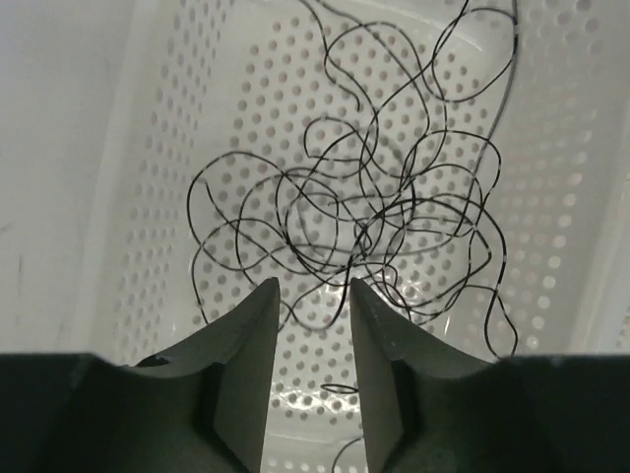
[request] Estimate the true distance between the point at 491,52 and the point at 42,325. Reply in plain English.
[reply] Straight-line distance, the point at 491,52 to the point at 42,325: 34.2 cm.
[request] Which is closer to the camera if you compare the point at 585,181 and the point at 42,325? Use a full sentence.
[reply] Of the point at 585,181 and the point at 42,325, the camera is closer to the point at 585,181.
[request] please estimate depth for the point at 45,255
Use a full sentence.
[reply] The range from the camera to the point at 45,255 is 24.9 cm.
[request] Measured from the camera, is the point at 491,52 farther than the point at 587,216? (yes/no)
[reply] Yes
